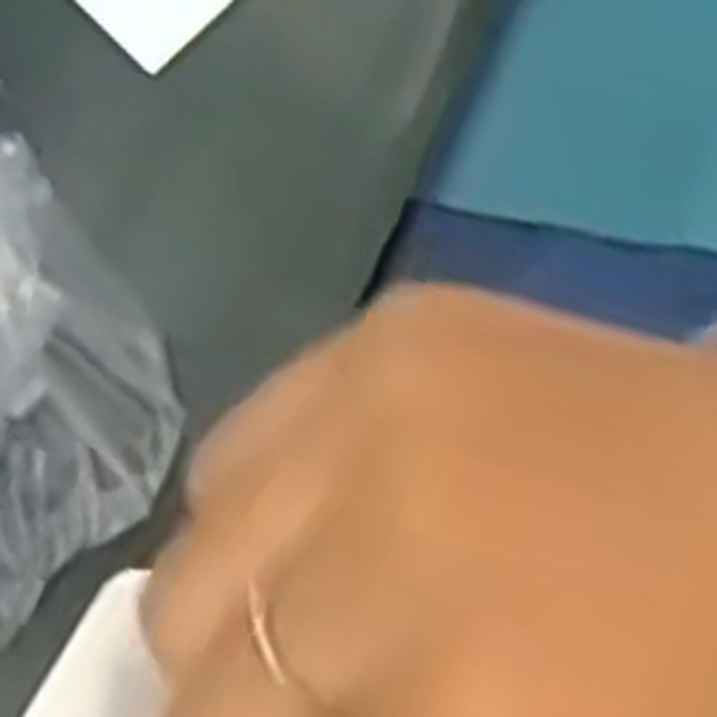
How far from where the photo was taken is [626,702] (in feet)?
0.603

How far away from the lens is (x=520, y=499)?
0.643ft

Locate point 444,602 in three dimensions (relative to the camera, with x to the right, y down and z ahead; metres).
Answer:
(0.008, 0.024, 0.185)

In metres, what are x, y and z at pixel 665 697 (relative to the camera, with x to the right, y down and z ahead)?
(0.030, 0.033, 0.186)

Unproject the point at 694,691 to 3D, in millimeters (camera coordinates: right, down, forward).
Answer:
(33, 33, 188)

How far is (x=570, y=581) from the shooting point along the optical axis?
190mm

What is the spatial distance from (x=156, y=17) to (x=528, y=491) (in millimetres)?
130

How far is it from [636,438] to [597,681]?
0.034 m

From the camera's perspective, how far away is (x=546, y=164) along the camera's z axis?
2.248 m

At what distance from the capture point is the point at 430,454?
0.646ft

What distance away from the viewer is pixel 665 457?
0.207 metres

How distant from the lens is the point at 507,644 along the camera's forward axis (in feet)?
0.602

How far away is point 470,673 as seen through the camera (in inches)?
7.13

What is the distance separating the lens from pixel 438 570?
7.38 inches

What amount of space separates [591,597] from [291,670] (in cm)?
3.4
